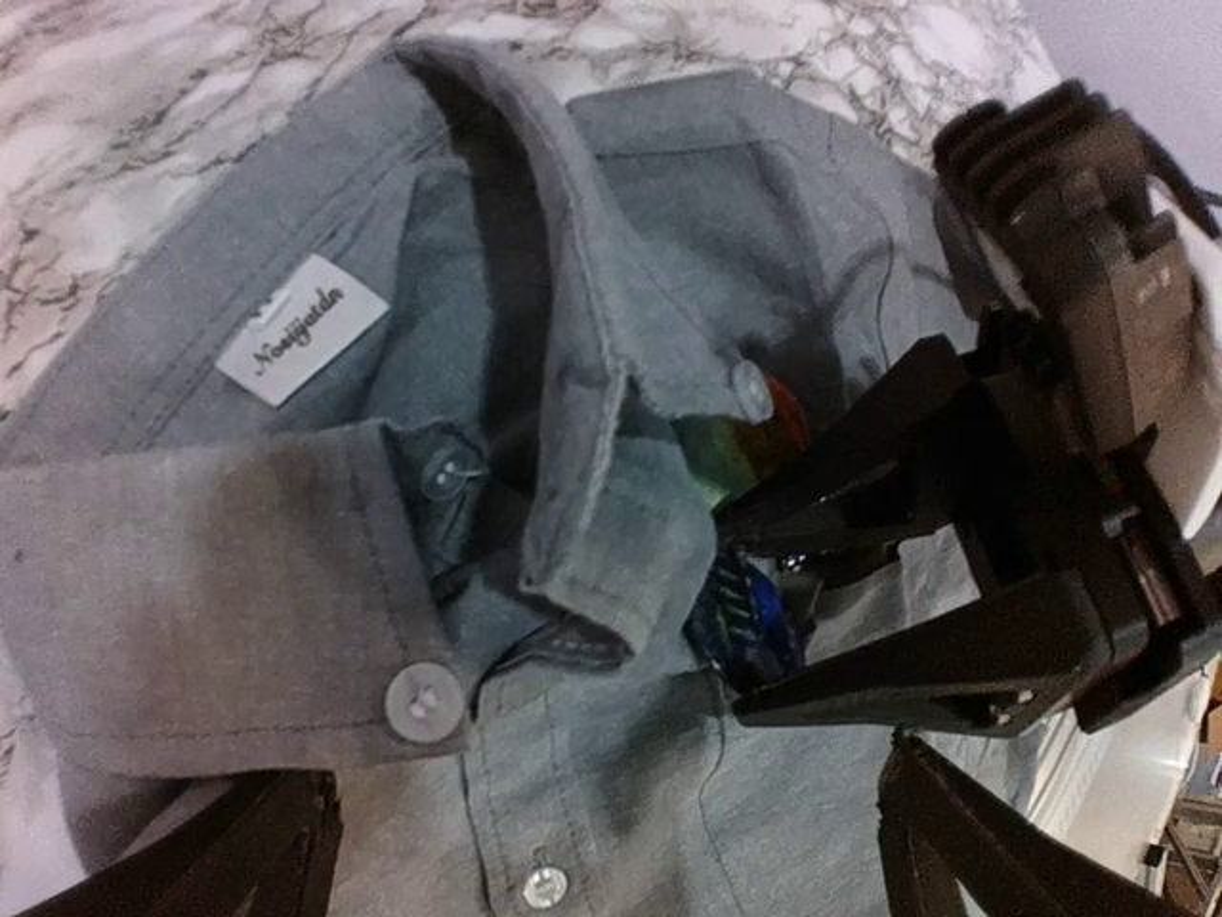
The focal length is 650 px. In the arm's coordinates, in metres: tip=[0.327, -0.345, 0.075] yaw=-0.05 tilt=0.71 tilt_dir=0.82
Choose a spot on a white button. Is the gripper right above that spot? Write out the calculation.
White button: at (426, 705)
Where the gripper would land: (499, 703)
Gap right in the image ≈ -0.028 m
Gap up in the image ≈ 0.016 m
Image right, in the arm's axes = (cos(yaw), sin(yaw)) = (cos(-0.05), sin(-0.05)) = (0.999, -0.050)
Image up, in the arm's axes = (-sin(yaw), cos(yaw)) = (0.050, 0.999)
Move = gap right × image right + gap up × image up = -0.028 × (0.999, -0.050) + 0.016 × (0.050, 0.999) = (-0.027, 0.017) m
Target = tip + move = (0.327, -0.345) + (-0.027, 0.017) = (0.300, -0.328) m
Length of the move = √((-0.027)² + 0.017²) = 0.032 m
Lined up (within 0.02 m)? 0.032 ≥ 0.02, so no
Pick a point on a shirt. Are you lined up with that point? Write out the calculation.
Shirt: at (413, 577)
Where the gripper would land: (499, 703)
Gap right in the image ≈ -0.027 m
Gap up in the image ≈ 0.034 m
Image right, in the arm's axes = (cos(yaw), sin(yaw)) = (cos(-0.05), sin(-0.05)) = (0.999, -0.050)
Image up, in the arm's axes = (-sin(yaw), cos(yaw)) = (0.050, 0.999)
Move = gap right × image right + gap up × image up = -0.027 × (0.999, -0.050) + 0.034 × (0.050, 0.999) = (-0.025, 0.035) m
Target = tip + move = (0.327, -0.345) + (-0.025, 0.035) = (0.302, -0.310) m
Length of the move = √((-0.025)² + 0.035²) = 0.043 m
Lined up (within 0.02 m)? 0.043 ≥ 0.02, so no
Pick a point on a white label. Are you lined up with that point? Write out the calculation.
White label: at (312, 319)
Where the gripper would land: (499, 703)
Gap right in the image ≈ -0.042 m
Gap up in the image ≈ 0.082 m
Image right, in the arm's axes = (cos(yaw), sin(yaw)) = (cos(-0.05), sin(-0.05)) = (0.999, -0.050)
Image up, in the arm's axes = (-sin(yaw), cos(yaw)) = (0.050, 0.999)
Move = gap right × image right + gap up × image up = -0.042 × (0.999, -0.050) + 0.082 × (0.050, 0.999) = (-0.038, 0.084) m
Target = tip + move = (0.327, -0.345) + (-0.038, 0.084) = (0.289, -0.261) m
Length of the move = √((-0.038)² + 0.084²) = 0.092 m
Lined up (within 0.02 m)? 0.092 ≥ 0.02, so no
